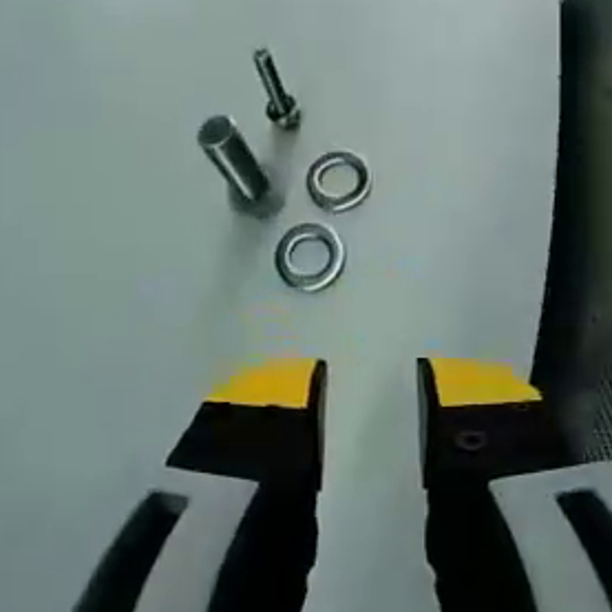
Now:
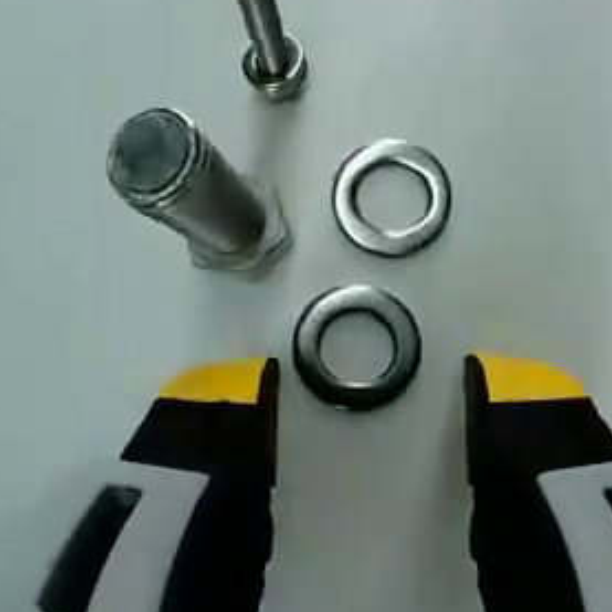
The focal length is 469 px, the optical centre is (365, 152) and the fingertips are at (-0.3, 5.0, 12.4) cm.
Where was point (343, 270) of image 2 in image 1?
[308, 216]
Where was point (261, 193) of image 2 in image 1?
[268, 174]
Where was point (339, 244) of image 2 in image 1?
[306, 201]
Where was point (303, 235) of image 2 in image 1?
[288, 196]
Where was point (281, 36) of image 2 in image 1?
[284, 95]
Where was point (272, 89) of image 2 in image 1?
[282, 121]
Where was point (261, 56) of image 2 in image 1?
[275, 105]
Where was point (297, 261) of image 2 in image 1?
[282, 210]
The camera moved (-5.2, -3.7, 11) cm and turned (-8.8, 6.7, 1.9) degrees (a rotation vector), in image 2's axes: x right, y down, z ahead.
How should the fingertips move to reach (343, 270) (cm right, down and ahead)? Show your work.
In image 1: (308, 216)
Lens distortion: small
Without the rotation = (308, 216) rotated by (8.8, -6.7, -1.9) degrees = (253, 147)
Parallax in y = 147 - 270 = -123 px
Pixels from centre = 147 - 152 = -5 px
Depth = (focal length * move down - pixels from centre * move ahead) / parallax = (469 * (-3.7) - (-5) * 11) / (-123) = (-1735.3 - (-55)) / (-123) = -1680.3 / (-123) = 13.7 cm
Right of the camera = (x - centre x) * depth / focal length = (343 - 365) * 13.7 / 469 = -0.6 cm
Down from the camera = (y - centre y) * depth / focal length = (270 - 152) * 13.7 / 469 = 3.4 cm
Offset = (right, down, depth) - fingertips = (-0.6, 3.4, 13.7) - (-0.3, 5.0, 12.4) = (-0.3, -1.6, 1.3) cm
Between the fingers? maybe
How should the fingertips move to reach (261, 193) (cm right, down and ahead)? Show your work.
In image 1: (268, 174)
Lens distortion: small
Without the rotation = (268, 174) rotated by (8.8, -6.7, -1.9) degrees = (208, 106)
Parallax in y = 106 - 193 = -87 px
Pixels from centre = 106 - 152 = -46 px
Depth = (focal length * move down - pixels from centre * move ahead) / parallax = (469 * (-3.7) - (-46) * 11) / (-87) = (-1735.3 - (-506)) / (-87) = -1229.3 / (-87) = 14.1 cm
Right of the camera = (x - centre x) * depth / focal length = (261 - 365) * 14.1 / 469 = -3.1 cm
Down from the camera = (y - centre y) * depth / focal length = (193 - 152) * 14.1 / 469 = 1.2 cm
Offset = (right, down, depth) - fingertips = (-3.1, 1.2, 14.1) - (-0.3, 5.0, 12.4) = (-2.8, -3.8, 1.7) cm
Between the fingers? no
